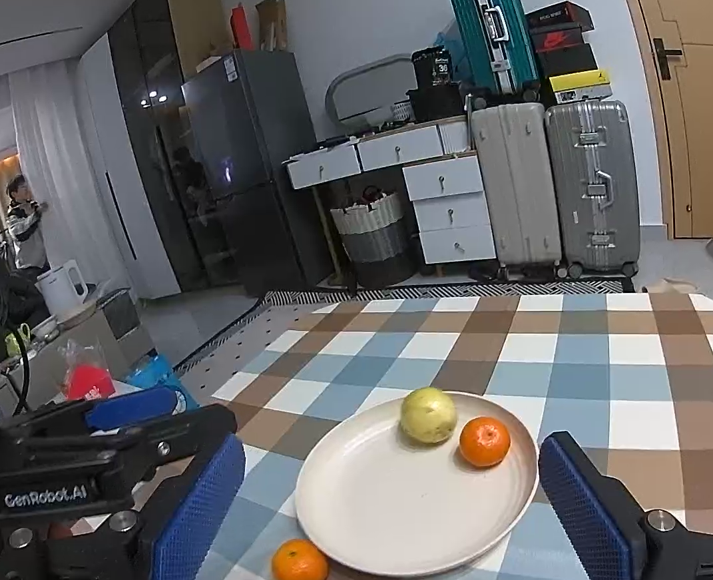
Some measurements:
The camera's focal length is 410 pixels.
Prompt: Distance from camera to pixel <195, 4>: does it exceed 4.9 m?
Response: no

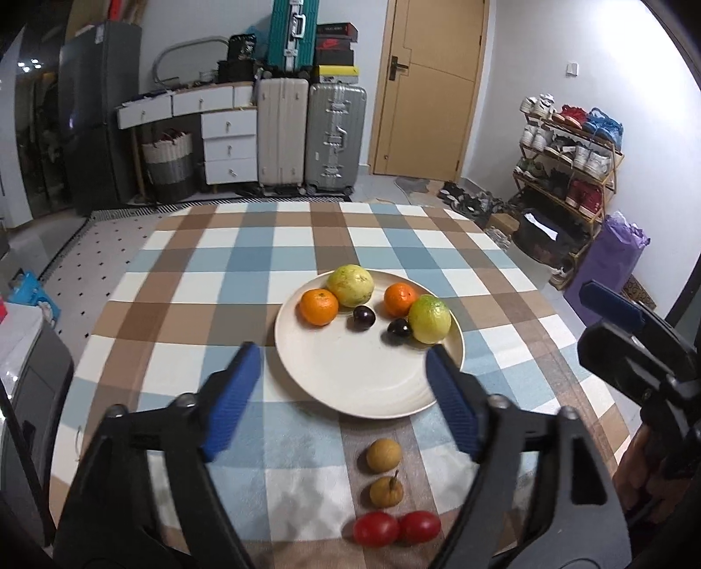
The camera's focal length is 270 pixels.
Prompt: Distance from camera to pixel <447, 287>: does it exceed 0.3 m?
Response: yes

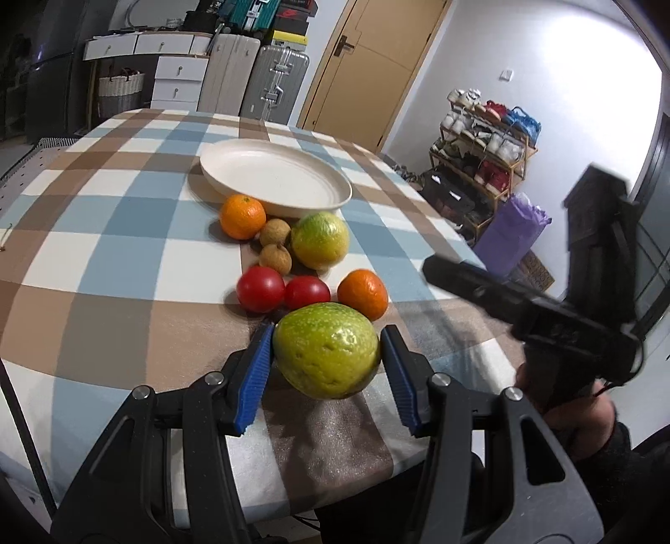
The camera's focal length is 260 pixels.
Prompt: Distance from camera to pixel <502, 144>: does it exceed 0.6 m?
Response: yes

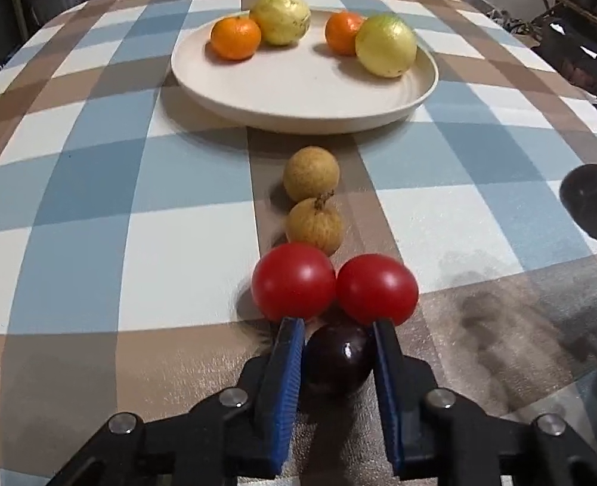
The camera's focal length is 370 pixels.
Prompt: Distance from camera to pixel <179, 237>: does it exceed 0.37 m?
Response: no

